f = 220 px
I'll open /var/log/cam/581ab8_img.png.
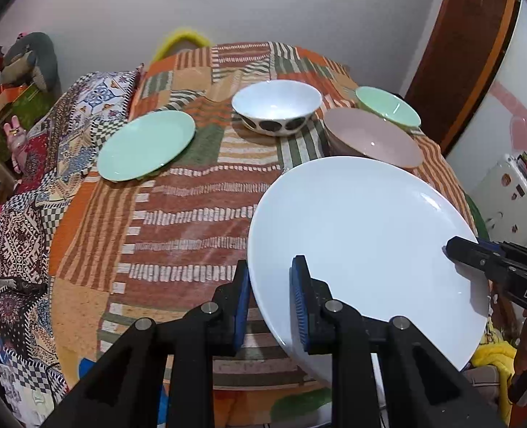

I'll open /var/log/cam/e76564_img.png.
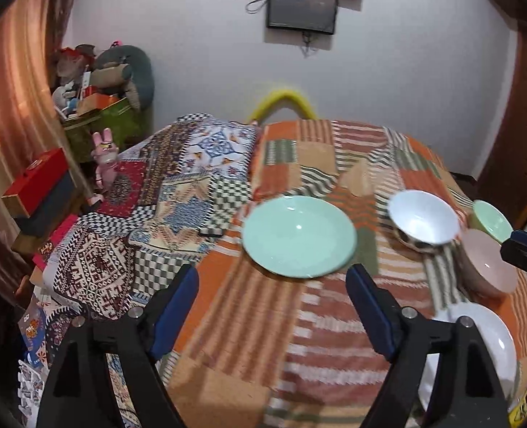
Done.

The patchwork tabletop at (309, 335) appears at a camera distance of twenty-three centimetres.
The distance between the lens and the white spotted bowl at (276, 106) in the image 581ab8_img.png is thirty-seven centimetres.
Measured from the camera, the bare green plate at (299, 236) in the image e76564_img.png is thirty-six centimetres away.
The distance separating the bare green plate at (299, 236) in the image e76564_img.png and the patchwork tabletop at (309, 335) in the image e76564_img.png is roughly seventeen centimetres.
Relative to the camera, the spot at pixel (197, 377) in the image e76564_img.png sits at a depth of twenty centimetres.
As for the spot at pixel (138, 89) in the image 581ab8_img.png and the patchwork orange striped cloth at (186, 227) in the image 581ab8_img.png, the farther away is the spot at pixel (138, 89) in the image 581ab8_img.png.
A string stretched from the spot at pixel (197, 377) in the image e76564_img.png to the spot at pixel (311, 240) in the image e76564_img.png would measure twenty-six centimetres.
